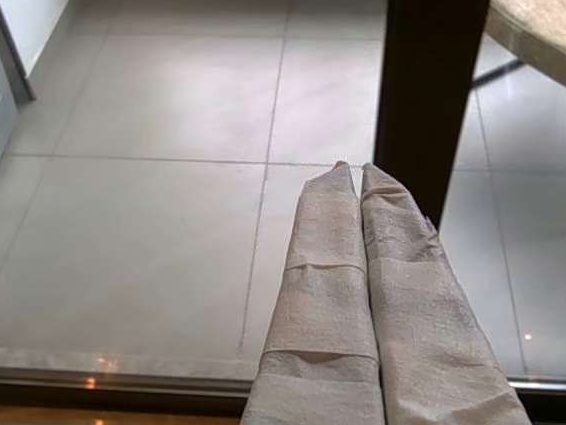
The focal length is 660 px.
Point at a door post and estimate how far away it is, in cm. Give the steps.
Pixel: (440, 9)
Endpoints: (386, 23), (481, 43)
Apparent span = sqrt((481 - 386)**2 + (43 - 23)**2) = 97 px
True span ~ 9.3 cm
Distance from the camera = focal length * true span / apparent span = 660 * 9.3 / 97 = 63.3 cm
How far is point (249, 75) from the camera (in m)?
1.82
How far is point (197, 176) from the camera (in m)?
1.59
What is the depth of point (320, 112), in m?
1.73
